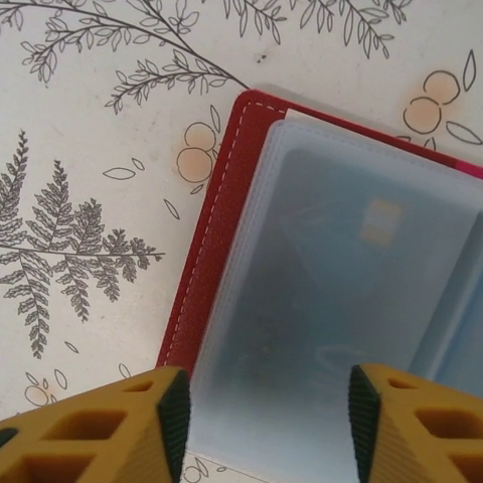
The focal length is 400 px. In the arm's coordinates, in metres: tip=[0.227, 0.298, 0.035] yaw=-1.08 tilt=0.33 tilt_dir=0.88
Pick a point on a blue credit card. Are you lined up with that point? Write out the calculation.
Blue credit card: at (346, 262)
Going straight down, the gripper lands at: (276, 359)
Gap right in the picture ≈ 0.018 m
Gap up in the picture ≈ 0.028 m
Picture right, in the arm's axes = (cos(yaw), sin(yaw)) = (cos(-1.08), sin(-1.08)) = (0.471, -0.882)
Picture up, in the arm's axes = (-sin(yaw), cos(yaw)) = (0.882, 0.471)
Move = gap right × picture right + gap up × picture up = 0.018 × (0.471, -0.882) + 0.028 × (0.882, 0.471) = (0.033, -0.003) m
New position = tip + move = (0.227, 0.298) + (0.033, -0.003) = (0.260, 0.295) m
Distance to move = √(0.033² + (-0.003)²) = 0.033 m
Lined up (within 0.02 m)? 0.033 ≥ 0.02, so no
